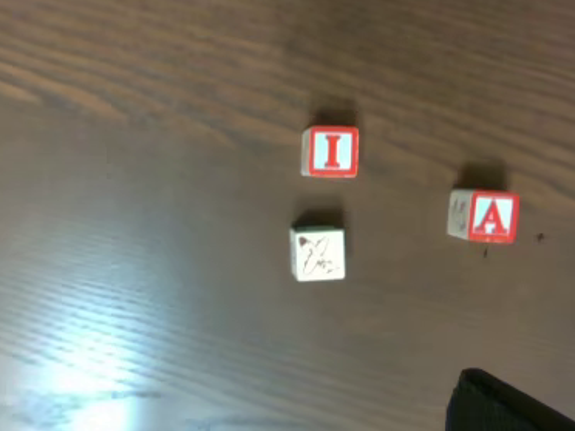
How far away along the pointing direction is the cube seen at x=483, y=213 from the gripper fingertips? 20.5 centimeters from the fingertips.
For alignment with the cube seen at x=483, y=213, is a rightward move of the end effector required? Yes.
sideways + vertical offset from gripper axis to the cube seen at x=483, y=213 Go 16.5 centimeters right and 6.2 centimeters down.
